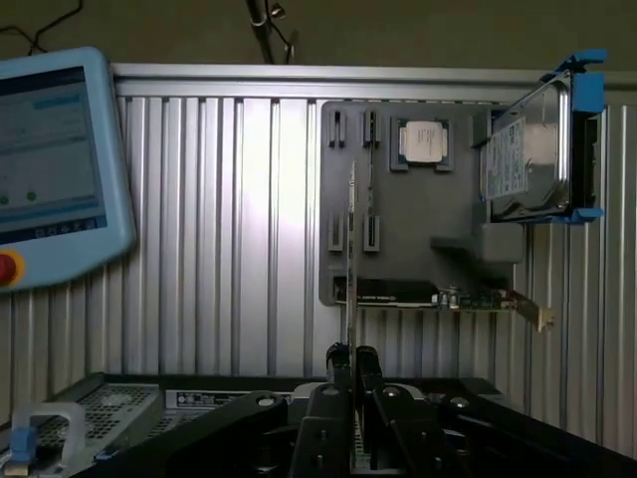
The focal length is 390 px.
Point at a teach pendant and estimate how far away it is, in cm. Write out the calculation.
Position in the image: (50, 158)
Edges: (67, 50), (67, 280)
Size in the image = 280 - 50 = 230 px
Physical size ≈ 22.7 cm
Depth = focal length · physical size / size in the image = 390 · 22.7 / 230 = 38.5 cm
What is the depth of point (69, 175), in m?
0.38
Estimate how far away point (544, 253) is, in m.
0.42
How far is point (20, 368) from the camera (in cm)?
41.8
